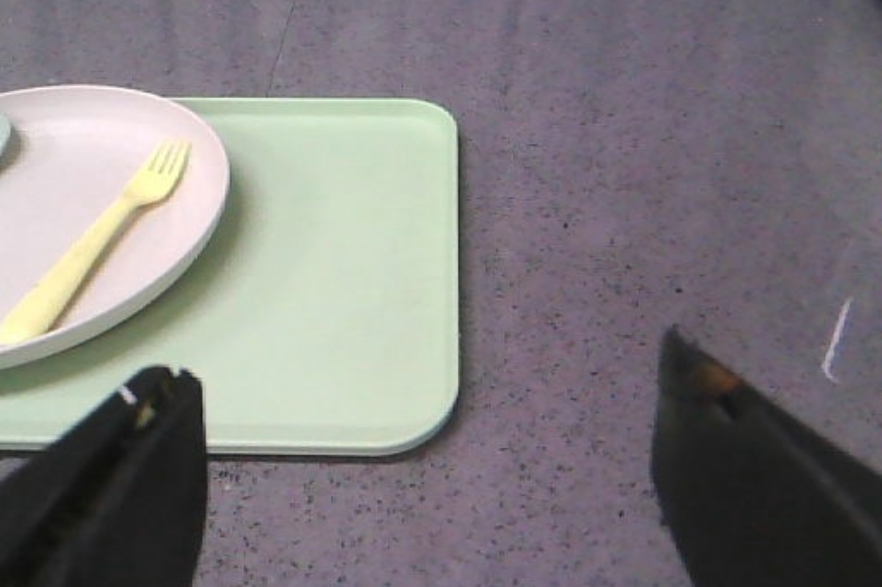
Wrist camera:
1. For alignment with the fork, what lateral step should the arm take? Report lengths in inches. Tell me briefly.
For the fork: 6.1in left.
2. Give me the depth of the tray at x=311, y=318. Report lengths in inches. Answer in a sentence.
That's 16.1in.
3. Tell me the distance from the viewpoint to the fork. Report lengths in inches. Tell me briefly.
19.3in from the camera.
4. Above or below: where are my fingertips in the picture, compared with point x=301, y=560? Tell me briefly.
In the picture, the fingertips are above point x=301, y=560.
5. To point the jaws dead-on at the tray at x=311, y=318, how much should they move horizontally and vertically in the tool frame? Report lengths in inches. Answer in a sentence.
The gripper should go 2.0in left and 5.2in down.
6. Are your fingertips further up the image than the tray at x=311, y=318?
No.
